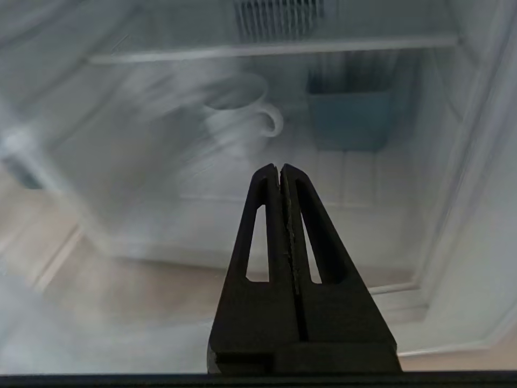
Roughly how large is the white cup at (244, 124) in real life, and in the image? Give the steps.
Actual size ≈ 8.8 cm
Endpoints: (224, 79), (258, 152)
Size in pixels = √((258 - 224)² + (152 - 79)²) = 81 px
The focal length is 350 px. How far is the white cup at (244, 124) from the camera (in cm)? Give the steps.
Distance from the camera = focal length · actual size / size in pixels = 350 · 8.8 / 81 = 38.0 cm
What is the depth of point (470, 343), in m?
0.27
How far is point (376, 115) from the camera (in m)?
0.34
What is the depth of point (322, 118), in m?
0.35
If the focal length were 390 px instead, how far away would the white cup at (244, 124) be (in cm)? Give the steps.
Distance from the camera = focal length · actual size / size in pixels = 390 · 8.8 / 81 = 42.4 cm
